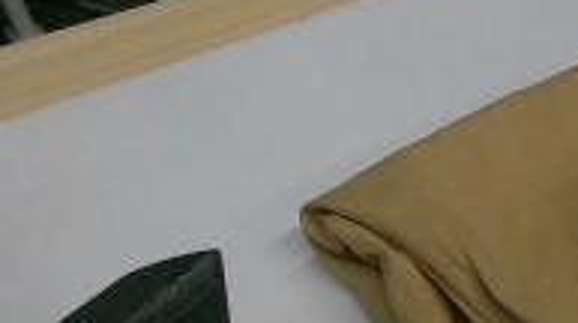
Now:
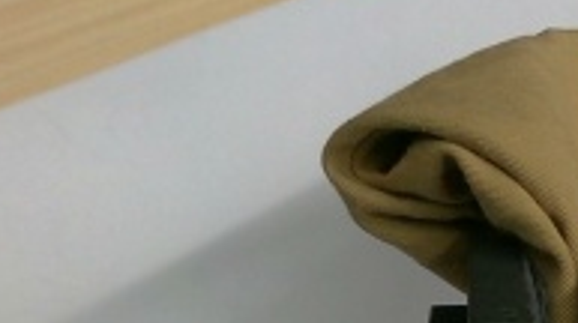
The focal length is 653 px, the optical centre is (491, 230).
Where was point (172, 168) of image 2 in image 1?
[192, 136]
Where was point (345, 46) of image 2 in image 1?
[336, 51]
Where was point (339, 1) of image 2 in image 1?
[331, 23]
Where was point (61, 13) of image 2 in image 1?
[111, 52]
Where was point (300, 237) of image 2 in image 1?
[295, 177]
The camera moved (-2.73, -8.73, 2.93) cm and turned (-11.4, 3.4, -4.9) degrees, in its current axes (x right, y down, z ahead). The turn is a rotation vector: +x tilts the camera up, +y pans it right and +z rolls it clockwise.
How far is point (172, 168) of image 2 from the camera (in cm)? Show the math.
Same point in image 1: (192, 136)
Lens distortion: small
Without the rotation = (192, 136) rotated by (11.4, -3.4, 4.9) degrees = (141, -37)
Parallax in y = -37 − 168 = -205 px
Pixels from centre = -37 − 230 = -267 px
Depth = (focal length × move down − pixels from centre × move ahead) / parallax = (653 × (-8.73) − (-267) × 2.93) / (-205) = (-5700.69 − (-782.31)) / (-205) = -4918.38 / (-205) = 24.0 cm
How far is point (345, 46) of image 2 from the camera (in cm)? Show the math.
Same point in image 1: (336, 51)
Lens distortion: small
Without the rotation = (336, 51) rotated by (11.4, -3.4, 4.9) degrees = (303, -119)
Parallax in y = -119 − 46 = -165 px
Pixels from centre = -119 − 230 = -349 px
Depth = (focal length × move down − pixels from centre × move ahead) / parallax = (653 × (-8.73) − (-349) × 2.93) / (-165) = (-5700.69 − (-1022.57)) / (-165) = -4678.12 / (-165) = 28.4 cm
